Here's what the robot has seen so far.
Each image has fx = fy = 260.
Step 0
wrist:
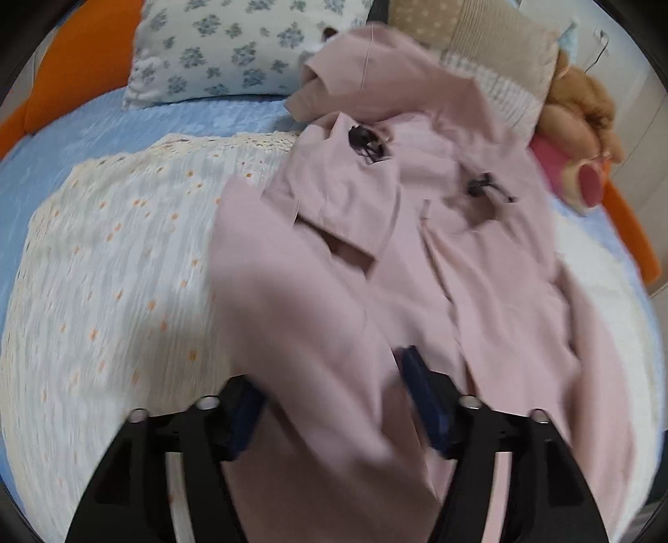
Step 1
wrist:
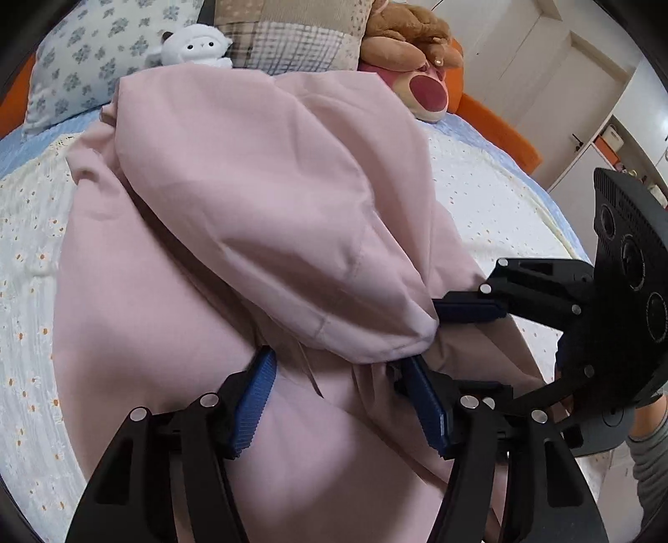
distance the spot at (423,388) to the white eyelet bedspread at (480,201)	35.1 cm
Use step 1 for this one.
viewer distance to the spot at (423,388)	9.1 cm
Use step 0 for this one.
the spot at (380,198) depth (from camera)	13.9 cm
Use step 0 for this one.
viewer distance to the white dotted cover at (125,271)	13.5 cm
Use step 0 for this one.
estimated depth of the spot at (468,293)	13.7 cm
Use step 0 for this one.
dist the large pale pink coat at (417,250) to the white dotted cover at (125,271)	19.5 cm
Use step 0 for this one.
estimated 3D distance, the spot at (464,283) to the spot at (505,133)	17.0 cm
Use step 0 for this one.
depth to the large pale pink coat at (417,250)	13.9 cm
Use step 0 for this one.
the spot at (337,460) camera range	7.9 cm
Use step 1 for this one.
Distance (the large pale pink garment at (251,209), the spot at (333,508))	12.9 cm
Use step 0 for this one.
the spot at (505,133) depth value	17.1 cm
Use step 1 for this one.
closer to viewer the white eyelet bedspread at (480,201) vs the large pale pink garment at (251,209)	the large pale pink garment
